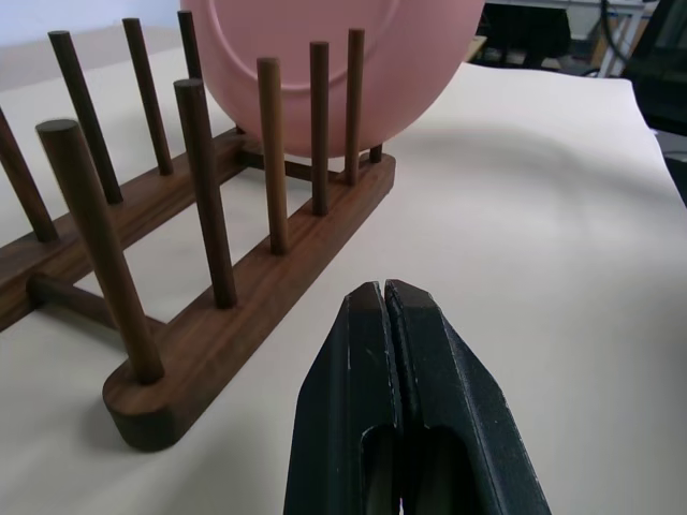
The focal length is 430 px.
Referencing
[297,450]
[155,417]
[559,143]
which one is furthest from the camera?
[559,143]

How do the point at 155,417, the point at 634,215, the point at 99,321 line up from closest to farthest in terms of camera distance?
the point at 155,417 < the point at 99,321 < the point at 634,215

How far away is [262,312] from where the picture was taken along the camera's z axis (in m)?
0.159

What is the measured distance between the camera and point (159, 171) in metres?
0.239

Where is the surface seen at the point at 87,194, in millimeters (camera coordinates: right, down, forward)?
(-55, -14, 90)

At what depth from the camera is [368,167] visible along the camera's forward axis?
25.4 cm

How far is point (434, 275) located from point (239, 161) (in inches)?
6.14

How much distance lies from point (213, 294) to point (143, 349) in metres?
0.042

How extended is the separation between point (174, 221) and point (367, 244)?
0.352 feet

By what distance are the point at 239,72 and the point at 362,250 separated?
0.129m

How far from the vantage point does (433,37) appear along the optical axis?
20.9 centimetres

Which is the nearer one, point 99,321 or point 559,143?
point 99,321

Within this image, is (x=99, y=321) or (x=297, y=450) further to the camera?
(x=99, y=321)

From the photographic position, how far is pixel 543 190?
279mm

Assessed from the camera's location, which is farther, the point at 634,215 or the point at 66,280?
the point at 634,215

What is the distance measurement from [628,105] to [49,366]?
0.550 metres

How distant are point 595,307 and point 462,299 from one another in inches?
2.35

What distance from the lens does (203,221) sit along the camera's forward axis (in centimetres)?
13.1

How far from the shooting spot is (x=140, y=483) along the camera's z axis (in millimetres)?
118

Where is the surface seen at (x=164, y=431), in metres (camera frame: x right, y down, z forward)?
(-0.052, 0.051, 0.124)

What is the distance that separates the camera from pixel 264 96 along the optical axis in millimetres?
144

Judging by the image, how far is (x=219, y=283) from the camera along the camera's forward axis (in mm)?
146

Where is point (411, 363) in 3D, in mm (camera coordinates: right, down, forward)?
(11, 17, 68)
